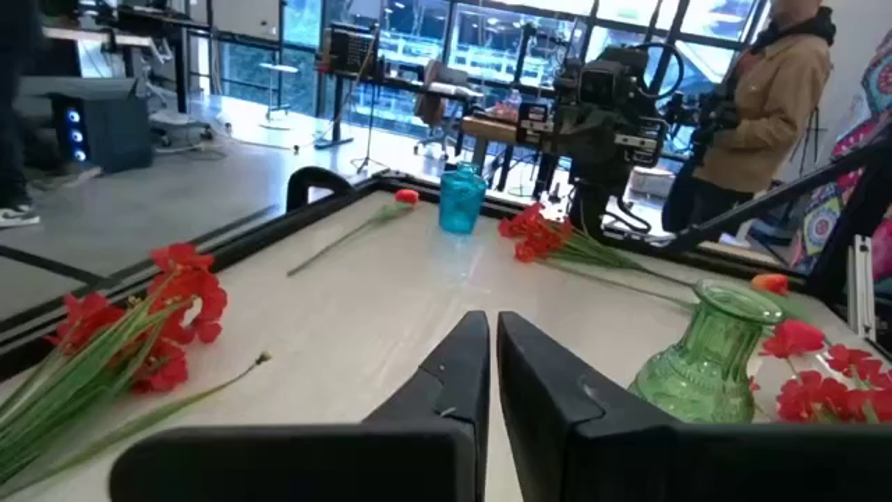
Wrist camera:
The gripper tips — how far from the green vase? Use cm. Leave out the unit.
21.2
